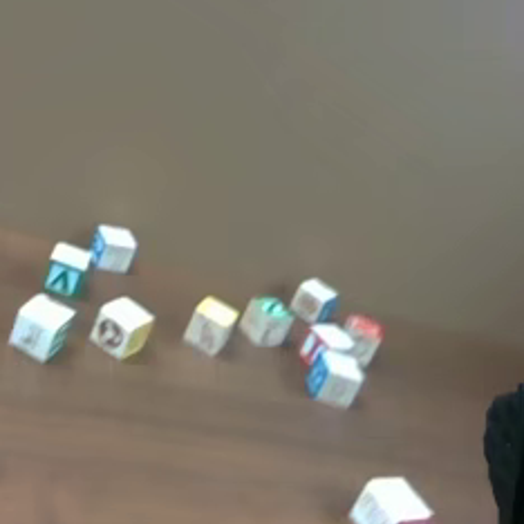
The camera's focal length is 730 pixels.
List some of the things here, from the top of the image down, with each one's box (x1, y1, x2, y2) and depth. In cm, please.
white letter cube: [92, 224, 137, 273], 63.9 cm
white letter cube: [45, 242, 90, 298], 57.5 cm
white letter cube: [291, 278, 338, 325], 70.0 cm
white letter cube: [9, 293, 76, 363], 48.7 cm
white letter cube: [184, 298, 237, 356], 58.0 cm
white letter cube: [90, 298, 155, 361], 52.4 cm
white letter cube: [240, 298, 293, 347], 62.3 cm
white letter cube: [345, 316, 383, 367], 66.2 cm
white letter cube: [300, 325, 354, 367], 61.7 cm
white letter cube: [307, 352, 363, 408], 57.4 cm

